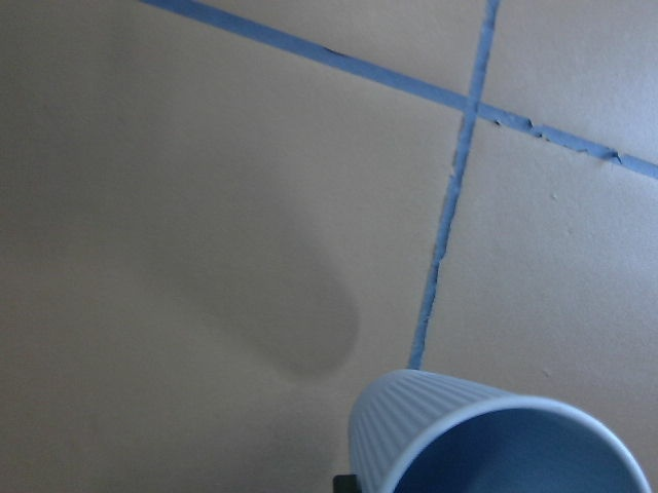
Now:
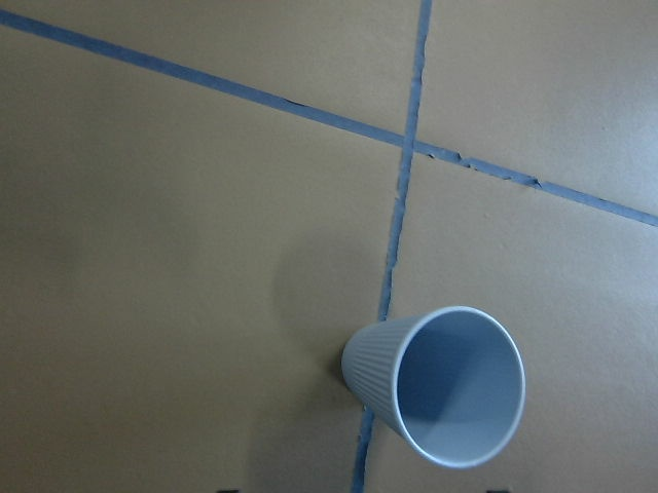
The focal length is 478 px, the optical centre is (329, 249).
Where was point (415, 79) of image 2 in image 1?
[487, 23]
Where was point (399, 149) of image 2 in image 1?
[460, 114]
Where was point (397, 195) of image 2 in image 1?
[452, 172]
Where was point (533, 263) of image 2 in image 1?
[599, 253]
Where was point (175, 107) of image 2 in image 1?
[185, 57]
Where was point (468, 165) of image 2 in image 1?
[539, 135]
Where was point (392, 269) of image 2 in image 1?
[439, 262]
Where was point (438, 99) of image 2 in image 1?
[511, 48]
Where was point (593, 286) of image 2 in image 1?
out of view
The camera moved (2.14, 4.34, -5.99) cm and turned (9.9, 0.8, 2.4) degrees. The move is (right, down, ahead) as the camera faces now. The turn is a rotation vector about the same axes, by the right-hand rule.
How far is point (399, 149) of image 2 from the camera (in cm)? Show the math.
Match in image 1: (460, 114)
Lens distortion: small
Corrected for the turn = (460, 114) rotated by (-9.9, -0.8, -2.4) degrees = (445, 195)
Parallax in x = 445 - 399 = 46 px
Pixels from centre = 445 - 329 = 116 px
Depth = (focal length * move right - pixels from centre * move ahead) / parallax = (478 * 2.14 - 116 * (-5.99)) / 46 = (1022.92 - (-694.84)) / 46 = 1717.76 / 46 = 37.3 cm
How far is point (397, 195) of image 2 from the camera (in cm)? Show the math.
Match in image 1: (452, 172)
Lens distortion: small
Corrected for the turn = (452, 172) rotated by (-9.9, -0.8, -2.4) degrees = (442, 251)
Parallax in y = 251 - 195 = 56 px
Pixels from centre = 251 - 249 = 2 px
Depth = (focal length * move down - pixels from centre * move ahead) / parallax = (478 * 4.34 - 2 * (-5.99)) / 56 = (2074.52 - (-11.98)) / 56 = 2086.5 / 56 = 37.3 cm
